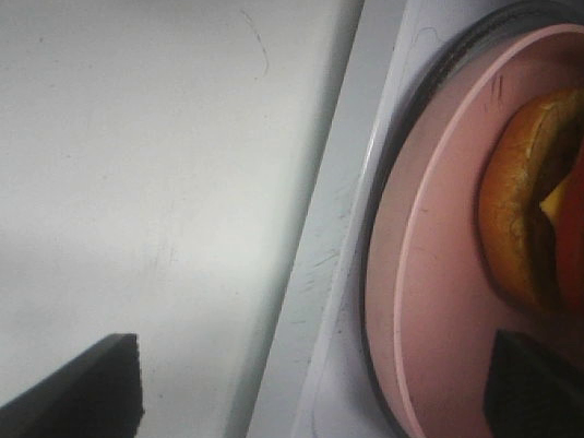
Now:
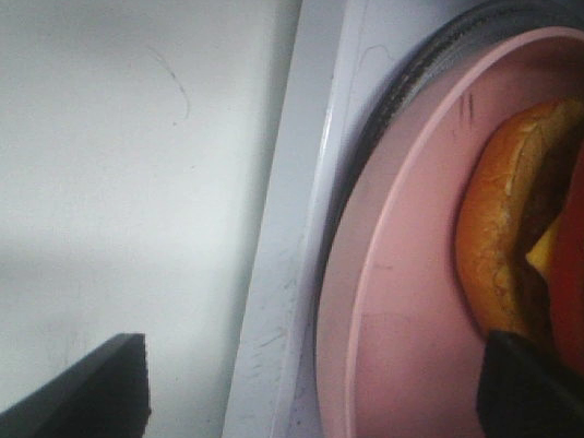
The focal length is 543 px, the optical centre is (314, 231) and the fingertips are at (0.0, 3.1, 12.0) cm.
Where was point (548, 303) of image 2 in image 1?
[554, 243]
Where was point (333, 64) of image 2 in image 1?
[394, 38]
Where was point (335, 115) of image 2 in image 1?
[392, 79]
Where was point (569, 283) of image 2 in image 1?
[573, 226]
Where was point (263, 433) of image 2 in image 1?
[312, 333]
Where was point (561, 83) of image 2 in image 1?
[575, 74]
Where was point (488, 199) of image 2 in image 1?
[511, 160]
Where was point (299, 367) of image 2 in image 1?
[346, 284]
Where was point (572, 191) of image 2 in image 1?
[581, 153]
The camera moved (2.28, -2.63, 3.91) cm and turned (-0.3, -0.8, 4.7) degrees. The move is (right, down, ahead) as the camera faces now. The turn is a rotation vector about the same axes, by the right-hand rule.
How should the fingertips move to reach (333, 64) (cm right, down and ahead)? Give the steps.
In image 1: (394, 38)
Lens distortion: small
Corrected for the turn = (394, 38) rotated by (0.3, 0.8, -4.7) degrees = (386, 28)
Parallax in x = 386 - 333 = 53 px
Pixels from centre = 386 - 314 = 72 px
Depth = (focal length * move right - pixels from centre * move ahead) / parallax = (543 * 2.28 - 72 * 3.91) / 53 = (1238.04 - 281.52) / 53 = 956.52 / 53 = 18.0 cm
Right of the camera = (x - centre x) * depth / focal length = (333 - 314) * 18.0 / 543 = 0.6 cm
Down from the camera = (y - centre y) * depth / focal length = (64 - 231) * 18.0 / 543 = -5.5 cm
From the fingertips = (right, down, depth) - fingertips = (0.6, -5.5, 18.0) - (0.0, 3.1, 12.0) = (0.6, -8.6, 6.0) cm
Between the fingers? no
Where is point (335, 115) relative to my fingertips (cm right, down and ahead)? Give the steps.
In image 1: (392, 79)
Lens distortion: small
Corrected for the turn = (392, 79) rotated by (0.3, 0.8, -4.7) degrees = (387, 69)
Parallax in x = 387 - 335 = 52 px
Pixels from centre = 387 - 314 = 73 px
Depth = (focal length * move right - pixels from centre * move ahead) / parallax = (543 * 2.28 - 73 * 3.91) / 52 = (1238.04 - 285.43) / 52 = 952.61 / 52 = 18.3 cm
Right of the camera = (x - centre x) * depth / focal length = (335 - 314) * 18.3 / 543 = 0.7 cm
Down from the camera = (y - centre y) * depth / focal length = (115 - 231) * 18.3 / 543 = -3.9 cm
From the fingertips = (right, down, depth) - fingertips = (0.7, -3.9, 18.3) - (0.0, 3.1, 12.0) = (0.7, -7.0, 6.3) cm
Between the fingers? no
